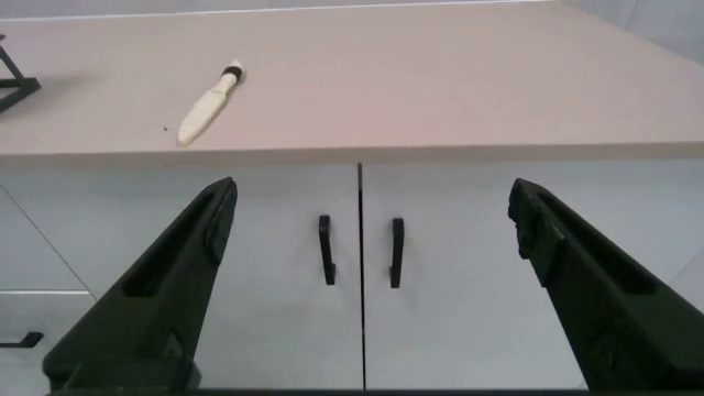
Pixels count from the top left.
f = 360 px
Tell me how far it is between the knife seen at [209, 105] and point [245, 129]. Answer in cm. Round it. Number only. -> 7
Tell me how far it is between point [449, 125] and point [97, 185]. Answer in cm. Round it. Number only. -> 35
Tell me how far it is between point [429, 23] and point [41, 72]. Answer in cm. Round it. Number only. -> 58
